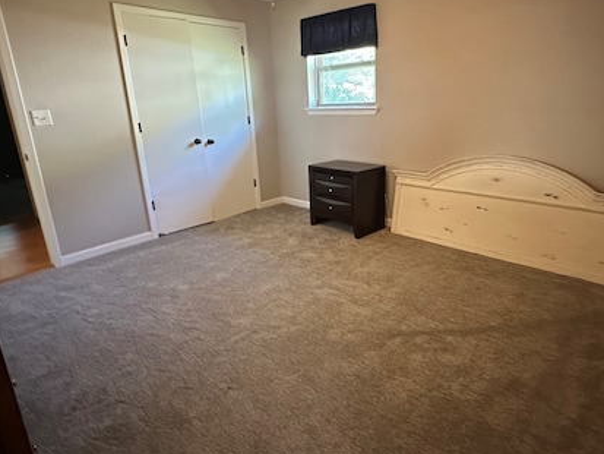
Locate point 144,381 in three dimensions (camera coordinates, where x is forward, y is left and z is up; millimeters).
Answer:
(1951, 767, -748)

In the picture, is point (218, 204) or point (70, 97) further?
point (218, 204)

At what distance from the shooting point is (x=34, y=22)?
290 cm

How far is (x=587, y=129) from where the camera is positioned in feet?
8.01

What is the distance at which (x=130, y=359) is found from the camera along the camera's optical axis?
212 centimetres

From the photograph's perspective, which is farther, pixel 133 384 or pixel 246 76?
pixel 246 76

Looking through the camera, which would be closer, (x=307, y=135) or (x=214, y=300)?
(x=214, y=300)

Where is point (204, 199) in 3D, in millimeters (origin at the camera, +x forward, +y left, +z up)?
(4234, 1076, 321)

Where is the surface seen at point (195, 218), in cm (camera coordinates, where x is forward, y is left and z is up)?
(421, 116, 11)

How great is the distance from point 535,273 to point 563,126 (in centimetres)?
108

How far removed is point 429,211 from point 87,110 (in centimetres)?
313

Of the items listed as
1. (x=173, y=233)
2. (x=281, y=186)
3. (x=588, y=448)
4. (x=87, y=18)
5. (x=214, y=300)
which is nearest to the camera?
(x=588, y=448)

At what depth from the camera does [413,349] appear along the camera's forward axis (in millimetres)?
2007

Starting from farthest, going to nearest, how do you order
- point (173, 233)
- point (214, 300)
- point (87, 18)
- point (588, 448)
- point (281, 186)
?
point (281, 186) > point (173, 233) > point (87, 18) > point (214, 300) > point (588, 448)

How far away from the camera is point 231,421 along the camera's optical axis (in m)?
1.68

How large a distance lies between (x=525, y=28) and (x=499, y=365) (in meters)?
2.34

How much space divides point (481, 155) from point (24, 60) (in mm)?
3678

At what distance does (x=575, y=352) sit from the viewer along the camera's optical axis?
1879 mm

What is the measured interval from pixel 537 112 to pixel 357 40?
177 cm

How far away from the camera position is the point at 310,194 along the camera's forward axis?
3898mm

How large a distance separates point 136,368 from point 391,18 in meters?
3.34

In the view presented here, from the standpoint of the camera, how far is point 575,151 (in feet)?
8.28

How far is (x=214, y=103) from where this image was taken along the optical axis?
406 cm
